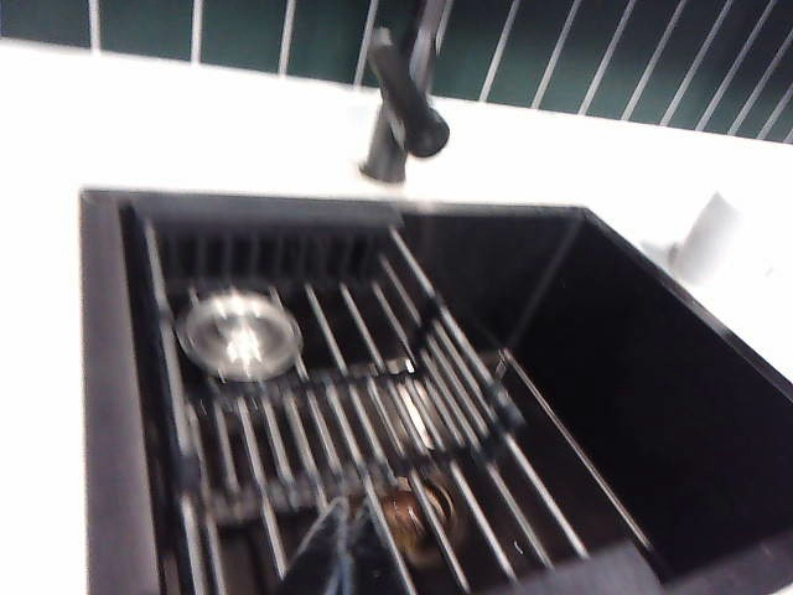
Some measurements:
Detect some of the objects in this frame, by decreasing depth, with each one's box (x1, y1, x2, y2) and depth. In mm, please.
- black sink: [82, 191, 793, 594]; 538 mm
- white cup: [670, 193, 769, 285]; 513 mm
- black faucet: [361, 0, 450, 182]; 455 mm
- metal dish rack: [145, 223, 587, 595]; 427 mm
- silver metal bowl: [177, 290, 302, 381]; 402 mm

